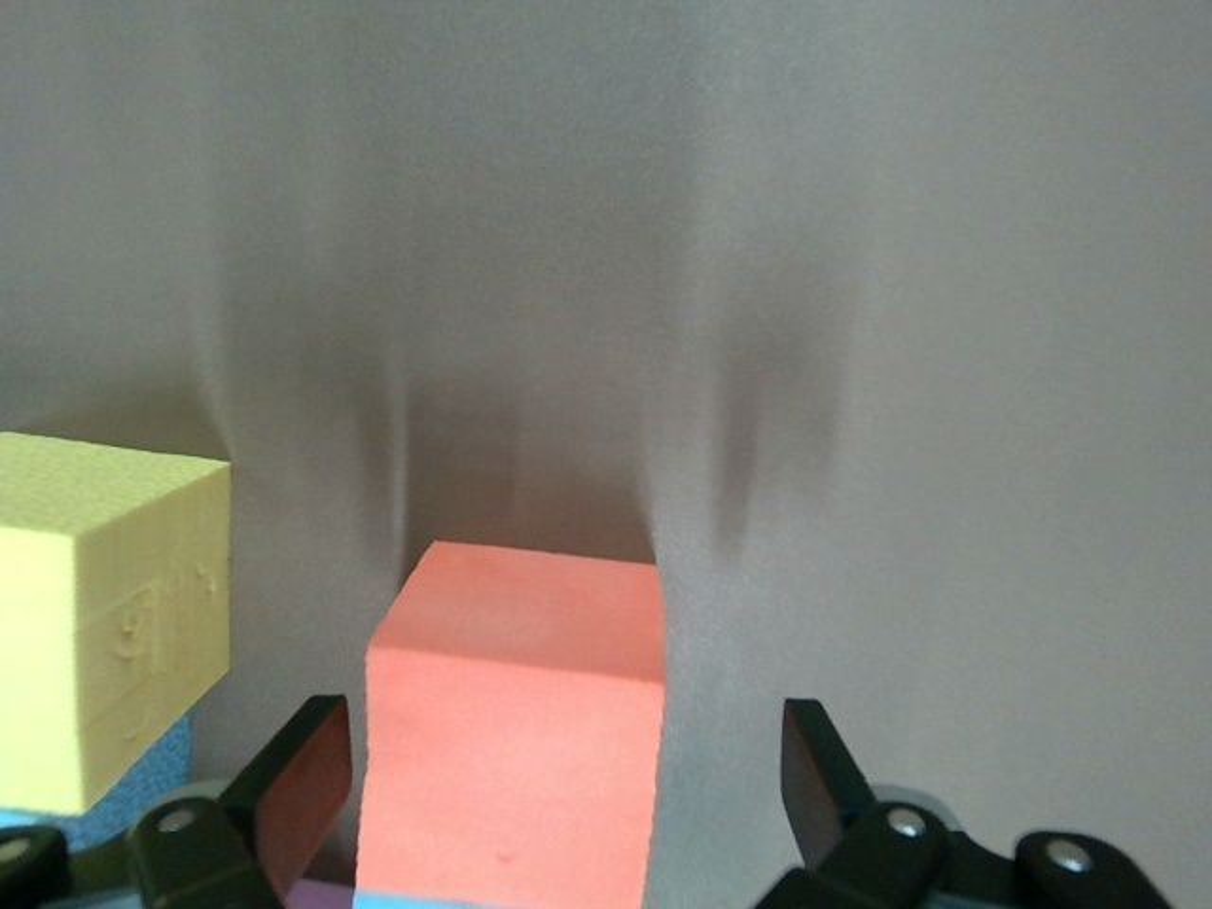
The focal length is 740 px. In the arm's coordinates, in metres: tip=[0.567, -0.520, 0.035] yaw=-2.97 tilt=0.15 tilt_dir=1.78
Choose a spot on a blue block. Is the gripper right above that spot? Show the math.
Blue block: pixel (161, 767)
Going straight down, the gripper lands at: (565, 739)
Offset right in the image ~ -0.115 m
Offset up in the image ~ -0.029 m
Image right, in the arm's axes = (cos(yaw), sin(yaw)) = (cos(-2.97), sin(-2.97)) = (-0.985, -0.171)
Image up, in the arm's axes = (-sin(yaw), cos(yaw)) = (0.171, -0.985)
Move = offset right * image right + offset up * image up = -0.115 * (-0.985, -0.171) + (-0.029) * (0.171, -0.985) = (0.108, 0.048) m
Goal = tip + move = (0.567, -0.520) + (0.108, 0.048) = (0.675, -0.472) m
Distance to move = sqrt(0.108**2 + 0.048**2) = 0.118 m
Lined up (within 0.02 m)? 0.118 >= 0.02, so no
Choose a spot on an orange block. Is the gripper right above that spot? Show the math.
Orange block: pixel (516, 663)
Going straight down, the gripper lands at: (565, 739)
Offset right in the image ~ -0.007 m
Offset up in the image ~ 0.030 m
Image right, in the arm's axes = (cos(yaw), sin(yaw)) = (cos(-2.97), sin(-2.97)) = (-0.985, -0.171)
Image up, in the arm's axes = (-sin(yaw), cos(yaw)) = (0.171, -0.985)
Move = offset right * image right + offset up * image up = -0.007 * (-0.985, -0.171) + 0.030 * (0.171, -0.985) = (0.012, -0.028) m
Goal = tip + move = (0.567, -0.520) + (0.012, -0.028) = (0.579, -0.548) m
Distance to move = sqrt(0.012**2 + (-0.028)**2) = 0.030 m
Lined up (within 0.02 m)? 0.030 >= 0.02, so no
